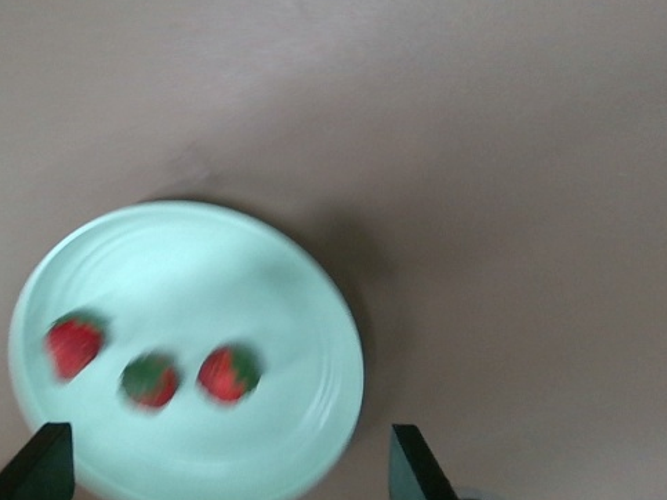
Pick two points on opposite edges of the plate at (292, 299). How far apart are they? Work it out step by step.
Actual size ≈ 19.9 cm
Edges: (72, 233), (304, 492)
Size in pixels = √((304 - 72)² + (492 - 233)²) = 348 px
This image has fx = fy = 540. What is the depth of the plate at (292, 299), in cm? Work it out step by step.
Depth = focal length × actual size / size in pixels = 540 × 19.9 / 348 = 30.9 cm
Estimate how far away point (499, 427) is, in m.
0.316
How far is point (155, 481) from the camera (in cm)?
33.5
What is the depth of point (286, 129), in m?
0.280
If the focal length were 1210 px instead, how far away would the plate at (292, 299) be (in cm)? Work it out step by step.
Depth = focal length × actual size / size in pixels = 1210 × 19.9 / 348 = 69.2 cm
